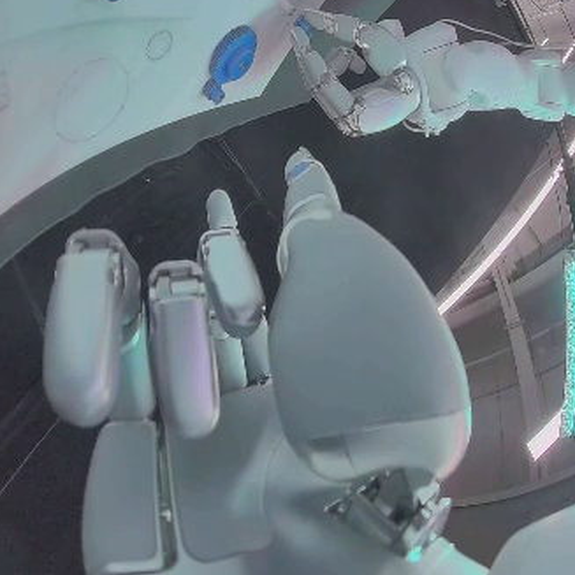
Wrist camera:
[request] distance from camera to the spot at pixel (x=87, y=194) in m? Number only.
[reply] 0.198
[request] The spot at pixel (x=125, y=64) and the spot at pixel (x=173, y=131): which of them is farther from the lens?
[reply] spot at pixel (x=173, y=131)
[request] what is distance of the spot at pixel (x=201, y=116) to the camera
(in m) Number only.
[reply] 0.281
